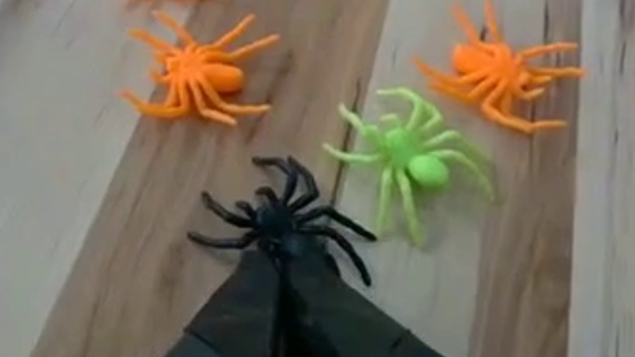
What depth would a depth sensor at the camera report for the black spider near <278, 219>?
11.7 centimetres

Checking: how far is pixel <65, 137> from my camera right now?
12.1 centimetres

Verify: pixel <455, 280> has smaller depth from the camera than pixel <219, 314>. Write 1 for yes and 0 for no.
0

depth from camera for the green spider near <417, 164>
12.7 centimetres

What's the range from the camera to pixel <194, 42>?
13.4 centimetres

